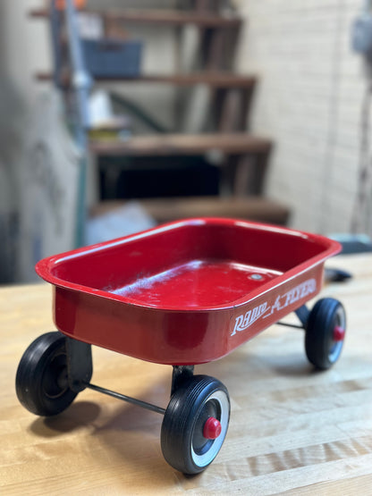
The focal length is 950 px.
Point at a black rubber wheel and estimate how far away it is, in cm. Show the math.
Location: (193, 424)
Edges: (180, 471), (207, 376)
Size in the image = sqrt((207 - 180)**2 + (471 - 376)**2) = 99 px
Physical size ~ 8.5 cm
Distance from the camera = focal length * physical size / size in the image = 950 * 8.5 / 99 = 81.6 cm
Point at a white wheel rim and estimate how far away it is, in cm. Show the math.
Location: (224, 430)
Edges: (204, 466), (225, 393)
Size in the image = sqrt((225 - 204)**2 + (466 - 393)**2) = 76 px
Physical size ~ 6.7 cm
Distance from the camera = focal length * physical size / size in the image = 950 * 6.7 / 76 = 83.8 cm
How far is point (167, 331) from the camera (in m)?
0.816
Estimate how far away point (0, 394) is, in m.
0.973
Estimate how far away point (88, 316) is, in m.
0.842
